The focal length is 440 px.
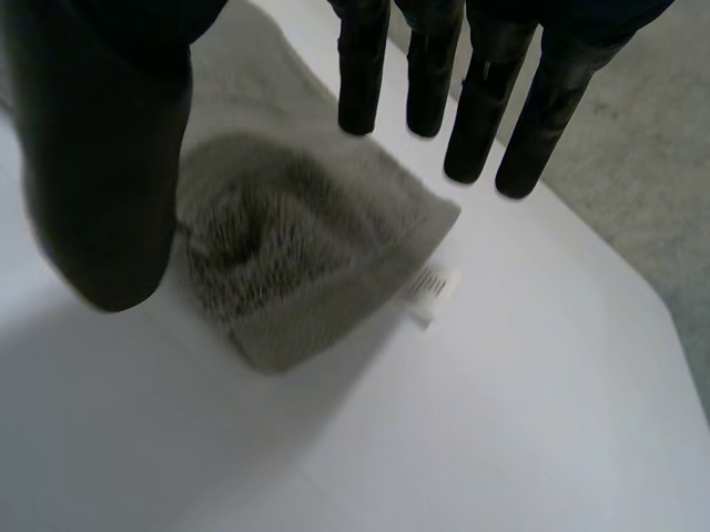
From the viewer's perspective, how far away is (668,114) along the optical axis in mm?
492

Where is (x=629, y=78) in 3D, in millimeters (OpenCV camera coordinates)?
(318, -211, 494)

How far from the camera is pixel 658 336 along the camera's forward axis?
474mm

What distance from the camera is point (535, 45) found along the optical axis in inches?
20.48

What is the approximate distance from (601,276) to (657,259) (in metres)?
0.128

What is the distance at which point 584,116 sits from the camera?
0.528 m

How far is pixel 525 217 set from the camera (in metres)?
0.471

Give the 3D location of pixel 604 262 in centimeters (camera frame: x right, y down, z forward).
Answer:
(30.3, 0.0, 52.1)

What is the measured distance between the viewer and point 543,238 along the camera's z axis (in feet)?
1.525

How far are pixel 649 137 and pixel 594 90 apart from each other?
8.5 cm

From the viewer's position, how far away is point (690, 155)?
0.498 metres

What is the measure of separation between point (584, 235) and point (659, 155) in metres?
0.123

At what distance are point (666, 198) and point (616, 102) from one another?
13.2 centimetres

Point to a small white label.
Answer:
(432, 288)

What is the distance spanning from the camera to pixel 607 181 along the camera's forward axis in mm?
545
